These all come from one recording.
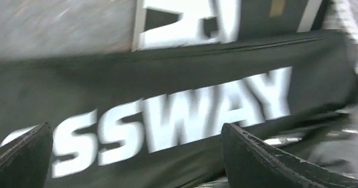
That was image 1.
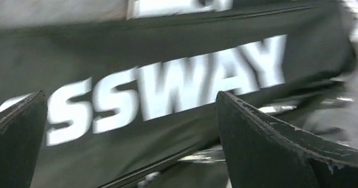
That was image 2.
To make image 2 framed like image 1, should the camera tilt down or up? Up
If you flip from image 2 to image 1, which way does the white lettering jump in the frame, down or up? Down
